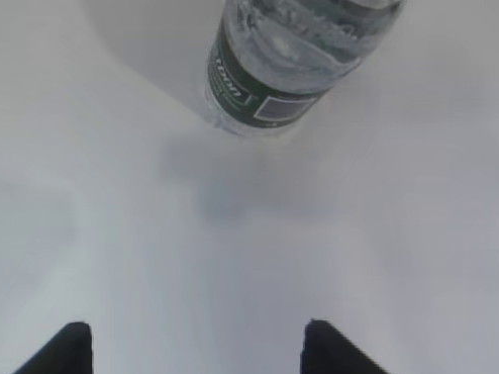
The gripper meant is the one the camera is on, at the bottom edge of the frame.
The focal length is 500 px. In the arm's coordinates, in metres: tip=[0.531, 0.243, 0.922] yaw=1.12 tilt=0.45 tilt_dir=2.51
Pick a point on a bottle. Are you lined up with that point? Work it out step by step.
Bottle: at (281, 53)
Where the gripper would land: (170, 306)
Offset right in the picture ≈ 0.033 m
Offset up in the picture ≈ 0.095 m
Picture right, in the arm's axes = (cos(yaw), sin(yaw)) = (cos(1.12), sin(1.12)) = (0.436, 0.900)
Picture up, in the arm's axes = (-sin(yaw), cos(yaw)) = (-0.900, 0.436)
Move = offset right · picture right + offset up · picture up = 0.033 · (0.436, 0.900) + 0.095 · (-0.900, 0.436) = (-0.071, 0.071) m
Target = tip + move = (0.531, 0.243) + (-0.071, 0.071) = (0.460, 0.314) m
Distance to move = √((-0.071)² + 0.071²) = 0.100 m
Lined up (within 0.02 m)? 0.100 ≥ 0.02, so no
